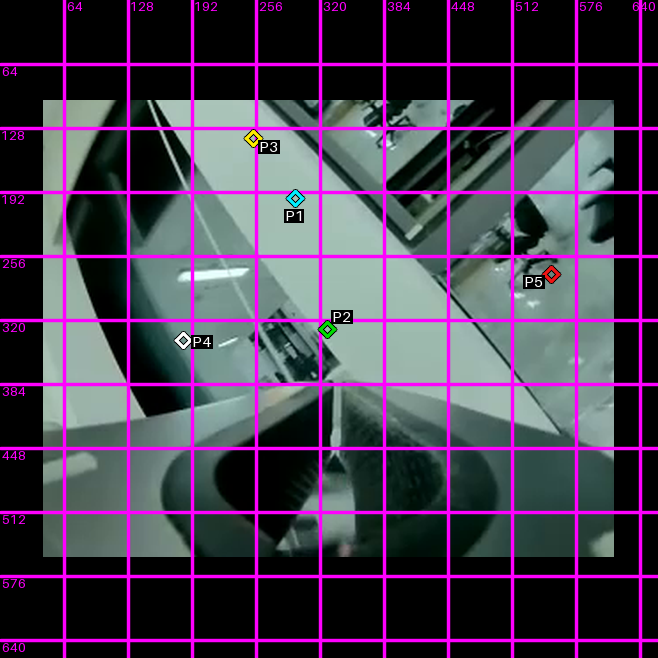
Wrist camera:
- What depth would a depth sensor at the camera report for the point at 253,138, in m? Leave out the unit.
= 0.186
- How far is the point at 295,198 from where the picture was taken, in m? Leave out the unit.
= 0.187
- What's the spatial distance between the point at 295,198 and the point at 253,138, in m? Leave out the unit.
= 0.074
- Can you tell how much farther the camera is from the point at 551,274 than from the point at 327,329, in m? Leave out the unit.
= 2.024
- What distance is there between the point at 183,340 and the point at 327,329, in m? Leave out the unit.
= 0.946
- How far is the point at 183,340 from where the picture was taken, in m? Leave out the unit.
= 0.975
